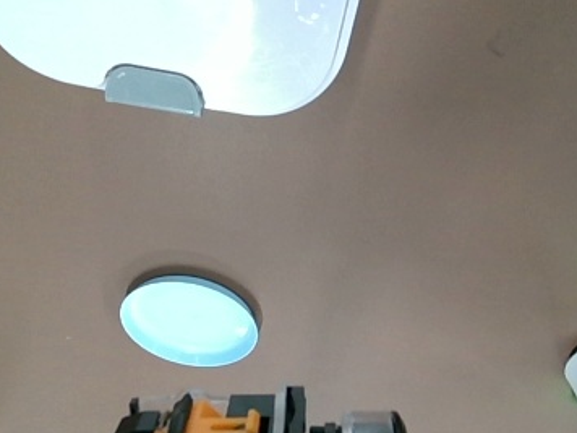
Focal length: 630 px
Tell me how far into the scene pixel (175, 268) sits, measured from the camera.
0.797 meters

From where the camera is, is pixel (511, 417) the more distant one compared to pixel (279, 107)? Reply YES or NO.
YES

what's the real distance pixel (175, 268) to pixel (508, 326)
0.439 meters

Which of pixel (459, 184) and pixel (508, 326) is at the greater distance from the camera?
pixel (508, 326)

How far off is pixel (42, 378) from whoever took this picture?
1.027 meters

